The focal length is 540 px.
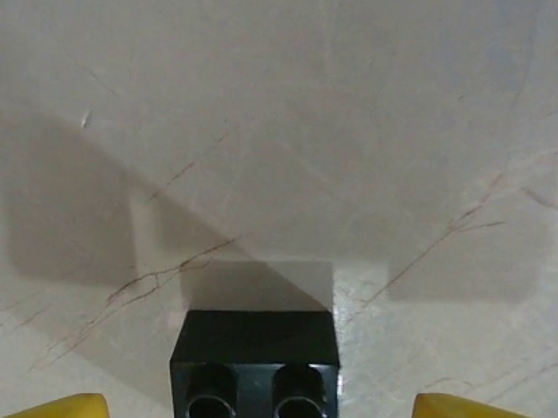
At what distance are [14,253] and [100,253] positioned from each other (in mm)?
19

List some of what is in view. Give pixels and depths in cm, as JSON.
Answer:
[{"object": "desk", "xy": [236, 93], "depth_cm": 10.1}]

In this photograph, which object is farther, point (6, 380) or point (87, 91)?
point (6, 380)

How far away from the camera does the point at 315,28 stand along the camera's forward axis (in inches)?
3.83

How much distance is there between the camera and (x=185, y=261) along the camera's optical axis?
112mm

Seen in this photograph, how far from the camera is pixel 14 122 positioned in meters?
0.104

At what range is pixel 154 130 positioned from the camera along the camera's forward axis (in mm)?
104

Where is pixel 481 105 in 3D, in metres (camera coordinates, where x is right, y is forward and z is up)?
(0.037, 0.101, 0.019)

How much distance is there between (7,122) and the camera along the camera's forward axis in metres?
0.104

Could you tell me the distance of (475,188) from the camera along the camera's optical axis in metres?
0.106

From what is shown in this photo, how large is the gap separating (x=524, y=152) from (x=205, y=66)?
0.203 feet

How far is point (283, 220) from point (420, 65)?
0.039 meters

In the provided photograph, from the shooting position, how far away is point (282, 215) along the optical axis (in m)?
0.109

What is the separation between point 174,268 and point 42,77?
4.5 cm

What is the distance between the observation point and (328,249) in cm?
11.1

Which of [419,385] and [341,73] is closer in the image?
[341,73]

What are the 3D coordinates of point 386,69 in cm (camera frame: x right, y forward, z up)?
(1.9, 9.9, 2.5)
